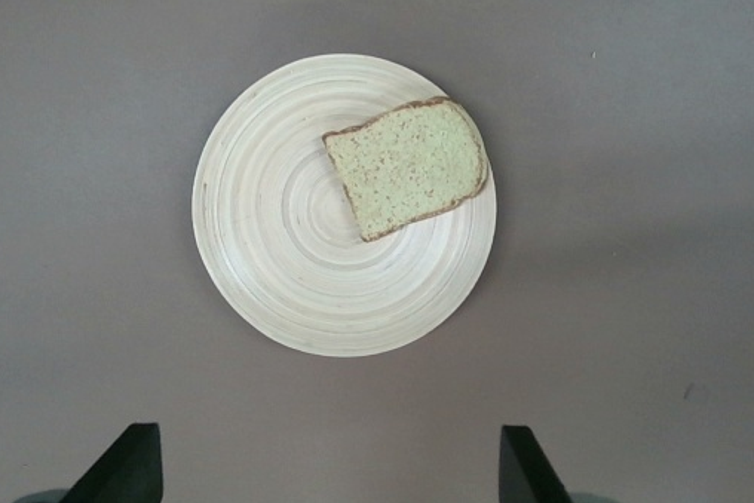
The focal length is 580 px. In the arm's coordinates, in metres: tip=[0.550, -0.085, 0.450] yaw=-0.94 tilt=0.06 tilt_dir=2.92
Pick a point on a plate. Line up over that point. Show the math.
Plate: at (284, 254)
Where the gripper would land: (375, 248)
Gap right in the picture ~ -0.096 m
Gap up in the picture ~ -0.004 m
Picture right, in the arm's axes = (cos(yaw), sin(yaw)) = (cos(-0.94), sin(-0.94)) = (0.590, -0.808)
Picture up, in the arm's axes = (-sin(yaw), cos(yaw)) = (0.808, 0.590)
Move = gap right * picture right + gap up * picture up = -0.096 * (0.590, -0.808) + (-0.004) * (0.808, 0.590) = (-0.060, 0.075) m
New position = tip + move = (0.550, -0.085) + (-0.060, 0.075) = (0.490, -0.010) m
Length of the move = sqrt((-0.060)**2 + 0.075**2) = 0.096 m
Lined up already (within 0.02 m)? 0.096 >= 0.02, so no
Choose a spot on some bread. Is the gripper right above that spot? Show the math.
Bread: at (413, 162)
Where the gripper would land: (375, 248)
Gap right in the picture ~ 0.039 m
Gap up in the picture ~ 0.089 m
Picture right, in the arm's axes = (cos(yaw), sin(yaw)) = (cos(-0.94), sin(-0.94)) = (0.590, -0.808)
Picture up, in the arm's axes = (-sin(yaw), cos(yaw)) = (0.808, 0.590)
Move = gap right * picture right + gap up * picture up = 0.039 * (0.590, -0.808) + 0.089 * (0.808, 0.590) = (0.095, 0.021) m
New position = tip + move = (0.550, -0.085) + (0.095, 0.021) = (0.645, -0.064) m
Length of the move = sqrt(0.095**2 + 0.021**2) = 0.097 m
Lined up (within 0.02 m)? 0.097 >= 0.02, so no
